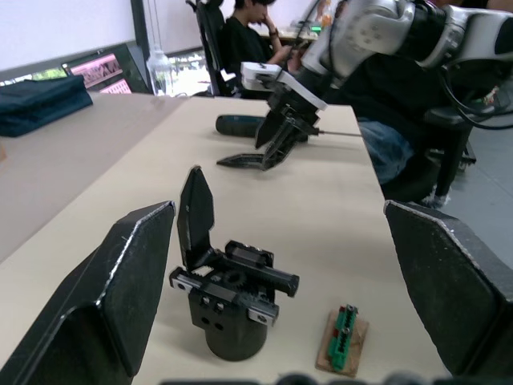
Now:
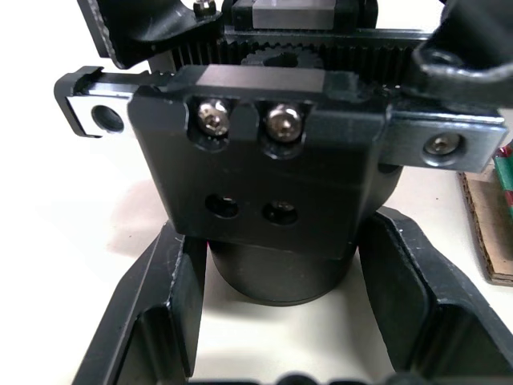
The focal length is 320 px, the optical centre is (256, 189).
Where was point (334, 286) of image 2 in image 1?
[247, 357]
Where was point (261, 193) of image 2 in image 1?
[217, 322]
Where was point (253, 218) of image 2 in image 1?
[215, 328]
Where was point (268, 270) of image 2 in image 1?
[220, 346]
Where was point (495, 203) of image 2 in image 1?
[330, 334]
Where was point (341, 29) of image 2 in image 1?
[253, 272]
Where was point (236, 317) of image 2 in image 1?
[208, 364]
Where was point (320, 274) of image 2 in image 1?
[238, 351]
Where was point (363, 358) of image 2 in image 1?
out of view
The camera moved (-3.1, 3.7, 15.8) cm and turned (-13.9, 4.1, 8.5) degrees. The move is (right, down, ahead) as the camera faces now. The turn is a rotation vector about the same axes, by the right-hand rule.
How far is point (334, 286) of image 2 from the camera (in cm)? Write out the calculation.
In image 1: (247, 357)
Lens distortion: small
Corrected for the turn = (247, 357) rotated by (13.9, -4.1, -8.5) degrees = (243, 269)
Disparity in x = 243 - 334 = -91 px
Pixels from centre = 243 - 256 = -13 px
Depth = (focal length · move right - pixels from centre · move ahead) / disparity = (320 · (-3.1) - (-13) · 15.8) / (-91) = (-992 - (-205.4)) / (-91) = -786.6 / (-91) = 8.6 cm
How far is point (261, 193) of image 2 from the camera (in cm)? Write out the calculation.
In image 1: (217, 322)
Lens distortion: small
Corrected for the turn = (217, 322) rotated by (13.9, -4.1, -8.5) degrees = (210, 244)
Disparity in x = 210 - 261 = -51 px
Pixels from centre = 210 - 256 = -46 px
Depth = (focal length · move right - pixels from centre · move ahead) / disparity = (320 · (-3.1) - (-46) · 15.8) / (-51) = (-992 - (-726.8)) / (-51) = -265.2 / (-51) = 5.2 cm
